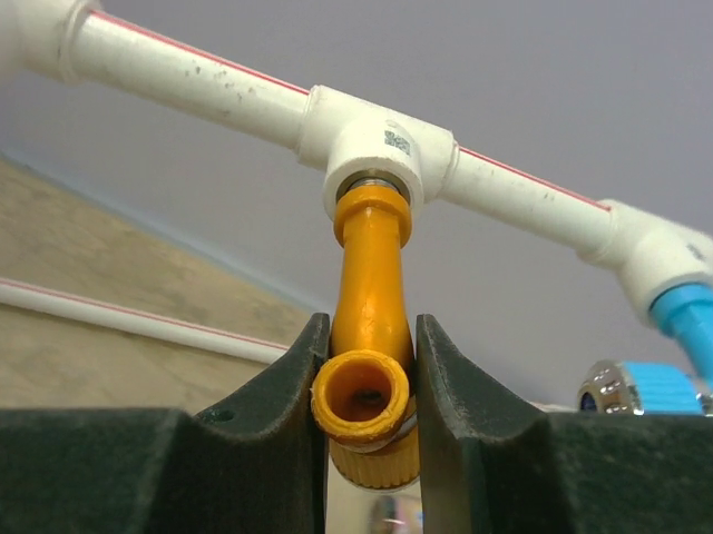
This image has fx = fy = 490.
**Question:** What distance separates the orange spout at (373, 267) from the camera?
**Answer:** 14.0 centimeters

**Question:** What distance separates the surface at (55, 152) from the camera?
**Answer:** 69.4 centimeters

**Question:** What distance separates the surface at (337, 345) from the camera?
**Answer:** 12.3 centimeters

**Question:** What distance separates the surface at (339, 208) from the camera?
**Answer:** 16.8 centimeters

